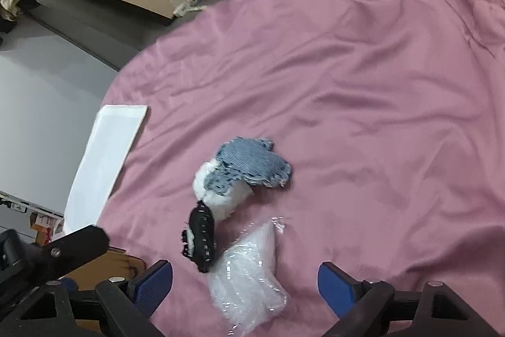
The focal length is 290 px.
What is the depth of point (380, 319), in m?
0.071
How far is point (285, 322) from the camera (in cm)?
18.7
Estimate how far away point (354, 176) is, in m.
0.194
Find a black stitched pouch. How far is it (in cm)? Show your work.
Location: (201, 240)
Opposite edges: (197, 203), (200, 272)
Span in the image = sqrt((200 - 197)^2 + (272 - 203)^2) = 69 px
Actual span ≈ 5.3 cm
Depth = focal length * actual span / span in the image = 290 * 5.3 / 69 = 22.3 cm
